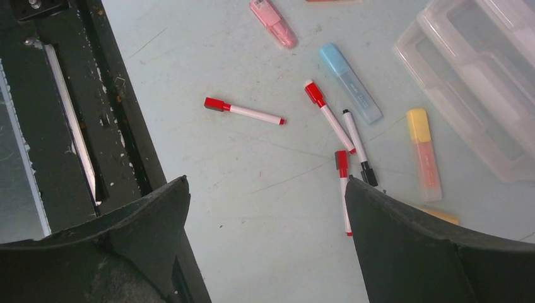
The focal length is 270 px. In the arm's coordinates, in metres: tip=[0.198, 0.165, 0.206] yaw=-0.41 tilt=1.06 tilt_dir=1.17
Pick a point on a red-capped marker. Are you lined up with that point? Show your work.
Red-capped marker: pixel (340, 154)
Spot straight below the gripper: (268, 191)
Error right in the picture ≈ 0.091 m
Error up in the picture ≈ 0.045 m
Picture right, in the arm's axes = (cos(yaw), sin(yaw)) = (cos(-0.41), sin(-0.41)) = (0.917, -0.399)
Picture up, in the arm's axes = (-sin(yaw), cos(yaw)) = (0.399, 0.917)
Move = error right · picture right + error up · picture up = 0.091 · (0.917, -0.399) + 0.045 · (0.399, 0.917) = (0.101, 0.005) m
Goal = tip + move = (0.198, 0.165) + (0.101, 0.005) = (0.299, 0.170) m
Distance to move = √(0.101² + 0.005²) = 0.101 m
Lined up (within 0.02 m)? 0.101 ≥ 0.02, so no
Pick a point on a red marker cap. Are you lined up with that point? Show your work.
Red marker cap: pixel (313, 91)
Spot straight below the gripper: (268, 191)
Error right in the picture ≈ 0.058 m
Error up in the picture ≈ 0.128 m
Picture right, in the arm's axes = (cos(yaw), sin(yaw)) = (cos(-0.41), sin(-0.41)) = (0.917, -0.399)
Picture up, in the arm's axes = (-sin(yaw), cos(yaw)) = (0.399, 0.917)
Move = error right · picture right + error up · picture up = 0.058 · (0.917, -0.399) + 0.128 · (0.399, 0.917) = (0.104, 0.094) m
Goal = tip + move = (0.198, 0.165) + (0.104, 0.094) = (0.302, 0.259) m
Distance to move = √(0.104² + 0.094²) = 0.140 m
Lined up (within 0.02 m)? 0.140 ≥ 0.02, so no
